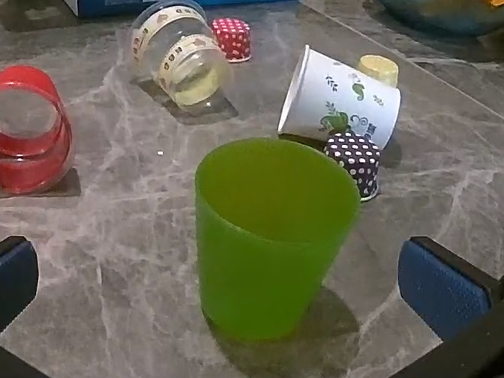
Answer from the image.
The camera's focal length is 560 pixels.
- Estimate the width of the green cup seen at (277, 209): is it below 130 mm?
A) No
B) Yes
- B) Yes
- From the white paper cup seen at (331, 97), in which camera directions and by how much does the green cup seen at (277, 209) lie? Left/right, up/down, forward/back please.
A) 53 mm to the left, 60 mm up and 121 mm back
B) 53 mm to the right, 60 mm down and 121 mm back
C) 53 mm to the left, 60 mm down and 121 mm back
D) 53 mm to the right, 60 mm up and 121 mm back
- C) 53 mm to the left, 60 mm down and 121 mm back
